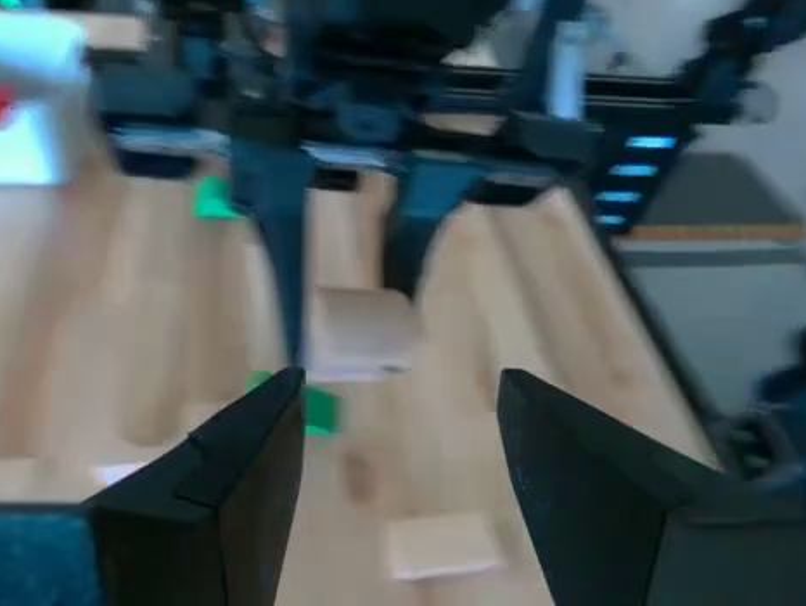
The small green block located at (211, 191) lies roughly 41.2cm from the fingertips.
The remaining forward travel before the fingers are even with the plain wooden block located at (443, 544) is 15.3cm.
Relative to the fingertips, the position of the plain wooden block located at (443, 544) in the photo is lower.
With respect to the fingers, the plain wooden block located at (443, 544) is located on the right.
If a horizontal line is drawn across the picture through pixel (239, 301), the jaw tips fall below it.
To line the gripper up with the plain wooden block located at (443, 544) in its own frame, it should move 3.7cm right and 18.2cm down.
